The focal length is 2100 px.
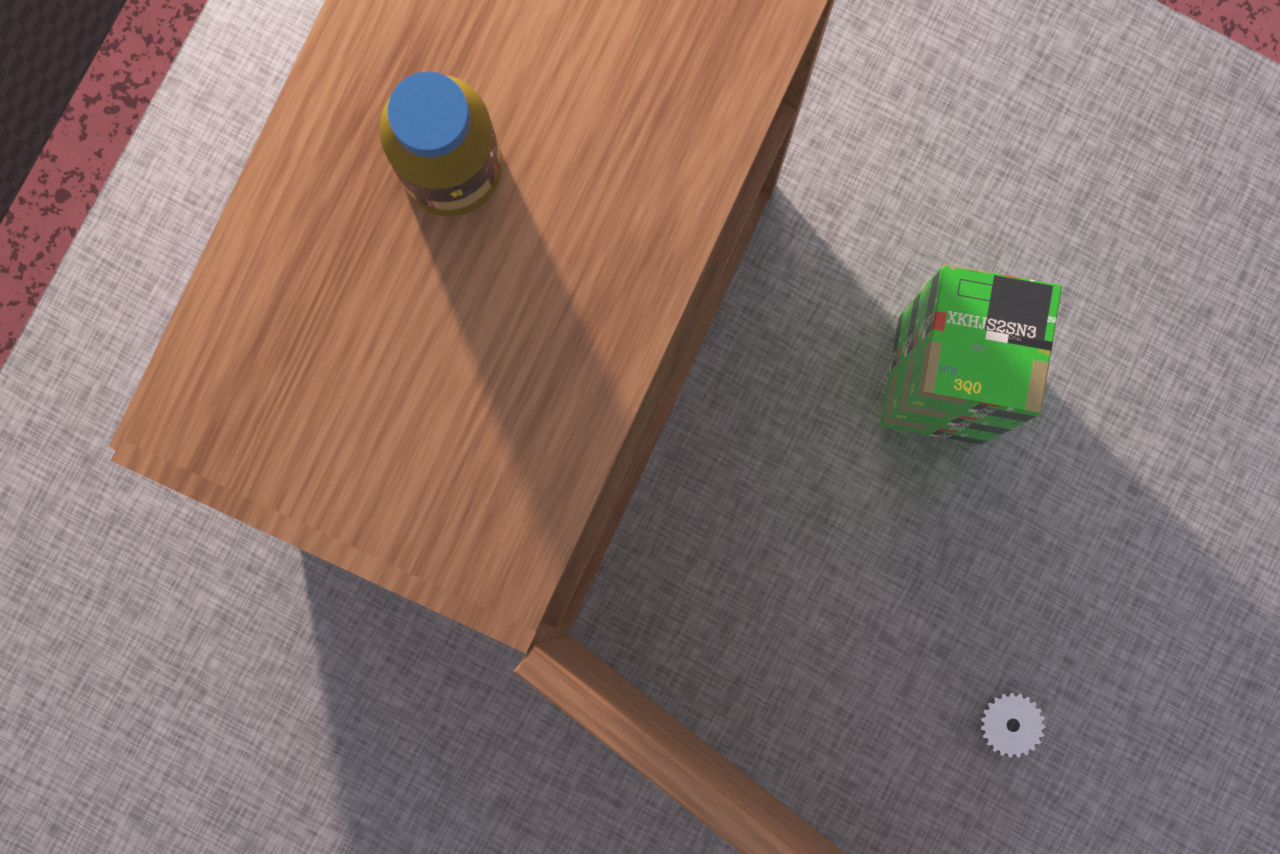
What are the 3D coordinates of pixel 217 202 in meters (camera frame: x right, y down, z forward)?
(-0.273, -0.145, 1.355)

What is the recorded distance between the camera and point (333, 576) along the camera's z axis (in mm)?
1333

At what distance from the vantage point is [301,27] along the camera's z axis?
1.365 metres

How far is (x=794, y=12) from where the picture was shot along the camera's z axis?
0.889 metres

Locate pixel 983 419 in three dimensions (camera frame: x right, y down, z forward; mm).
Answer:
(198, -4, 1209)

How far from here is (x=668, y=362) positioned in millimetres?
1105

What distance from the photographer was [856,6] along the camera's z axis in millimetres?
1367

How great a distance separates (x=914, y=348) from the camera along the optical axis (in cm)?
121.8

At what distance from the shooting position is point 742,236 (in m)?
1.343

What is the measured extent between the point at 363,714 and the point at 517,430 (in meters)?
0.503

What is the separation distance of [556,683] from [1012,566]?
1.783ft

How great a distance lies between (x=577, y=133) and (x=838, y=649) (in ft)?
1.771

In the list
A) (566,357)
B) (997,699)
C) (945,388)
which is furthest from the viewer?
(997,699)

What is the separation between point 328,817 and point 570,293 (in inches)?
22.06

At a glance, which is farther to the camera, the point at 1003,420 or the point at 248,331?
the point at 1003,420

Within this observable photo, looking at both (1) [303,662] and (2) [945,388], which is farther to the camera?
(1) [303,662]

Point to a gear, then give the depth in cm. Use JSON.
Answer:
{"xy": [1000, 718], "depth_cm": 131.2}

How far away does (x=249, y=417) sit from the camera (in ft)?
2.864
